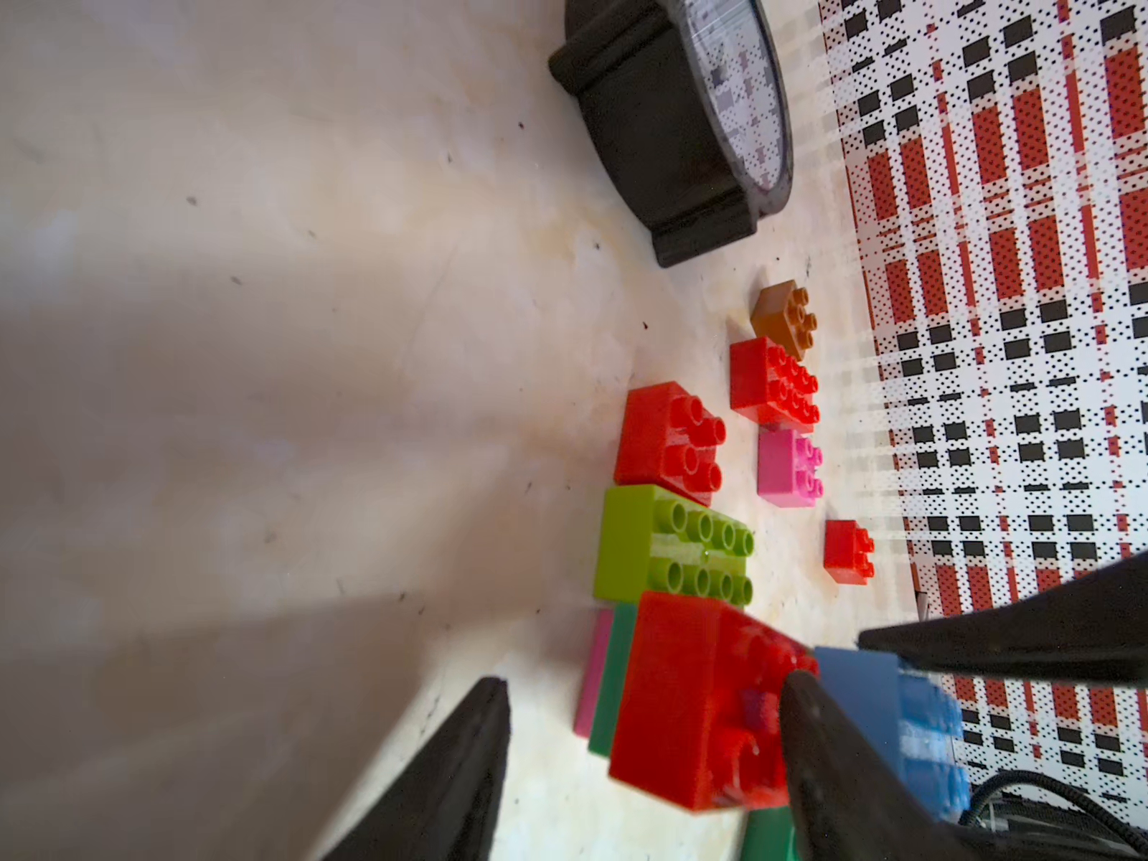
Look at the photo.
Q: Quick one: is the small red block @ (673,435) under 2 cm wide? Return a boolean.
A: false
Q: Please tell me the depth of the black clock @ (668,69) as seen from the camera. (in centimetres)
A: 14.8 cm
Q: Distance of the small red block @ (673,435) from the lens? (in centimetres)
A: 15.6 cm
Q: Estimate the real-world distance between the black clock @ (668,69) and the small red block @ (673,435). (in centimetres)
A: 10.5 cm
